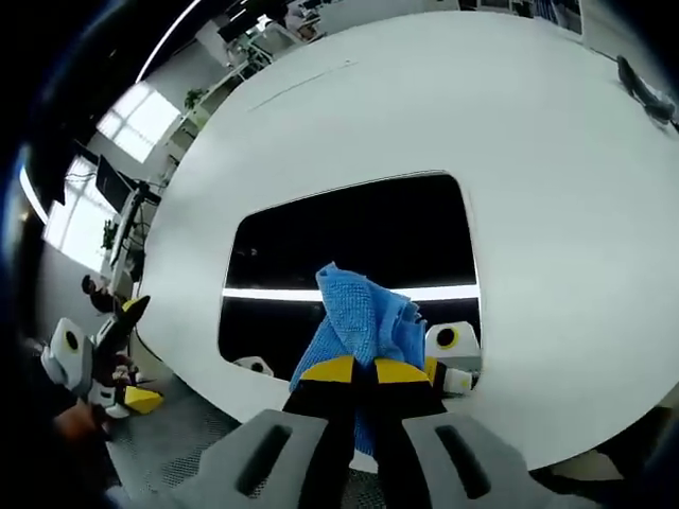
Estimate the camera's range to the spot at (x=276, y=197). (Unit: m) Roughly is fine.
The depth is 0.23 meters.

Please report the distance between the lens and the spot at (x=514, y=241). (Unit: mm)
Roughly 120 millimeters.

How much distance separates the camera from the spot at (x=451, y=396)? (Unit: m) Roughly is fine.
Depth: 0.10 meters.

